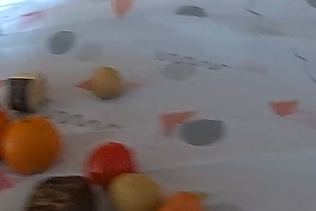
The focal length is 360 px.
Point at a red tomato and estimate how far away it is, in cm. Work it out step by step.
Position in the image: (110, 161)
Endpoints: (86, 173), (131, 151)
Apparent size = √((131 − 86)² + (173 − 151)²) = 50 px
Actual size ≈ 3.0 cm
Distance from the camera = focal length × actual size / apparent size = 360 × 3.0 / 50 = 21.6 cm
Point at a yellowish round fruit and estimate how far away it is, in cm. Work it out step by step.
Position in the image: (134, 196)
Endpoints: (109, 196), (163, 196)
Apparent size = 163 − 109 = 54 px
Actual size ≈ 3.0 cm
Distance from the camera = focal length × actual size / apparent size = 360 × 3.0 / 54 = 20.0 cm
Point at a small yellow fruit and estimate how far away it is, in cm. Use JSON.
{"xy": [104, 82], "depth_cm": 27.3}
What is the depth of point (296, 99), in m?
0.28
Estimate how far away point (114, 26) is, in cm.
34.6
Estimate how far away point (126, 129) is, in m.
0.25
